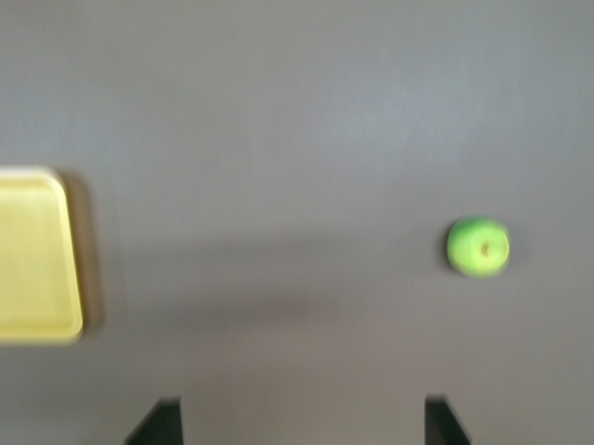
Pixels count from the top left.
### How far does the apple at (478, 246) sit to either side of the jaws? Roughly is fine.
Right by 8 inches

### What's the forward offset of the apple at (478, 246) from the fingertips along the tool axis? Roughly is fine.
15 inches

